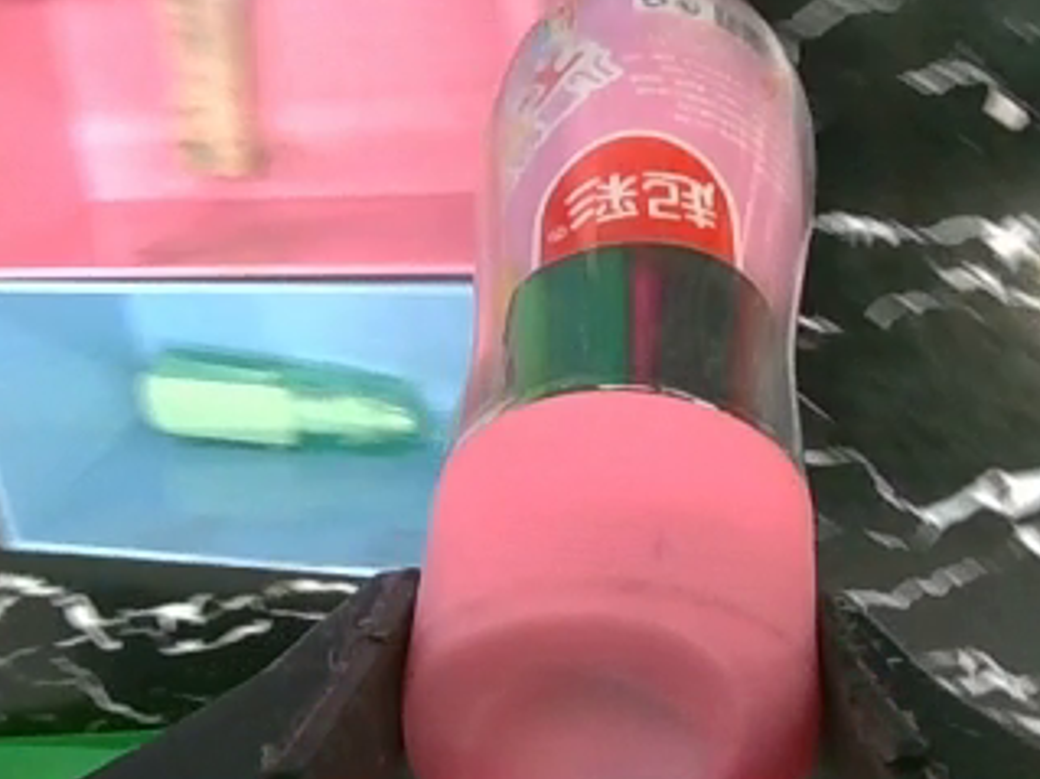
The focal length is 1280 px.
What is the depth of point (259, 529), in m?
0.328
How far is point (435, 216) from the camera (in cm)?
31.4
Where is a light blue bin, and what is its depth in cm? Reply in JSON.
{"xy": [37, 356], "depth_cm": 33.8}
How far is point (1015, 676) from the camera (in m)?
0.352
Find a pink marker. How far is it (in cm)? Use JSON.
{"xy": [611, 679], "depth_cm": 11.8}
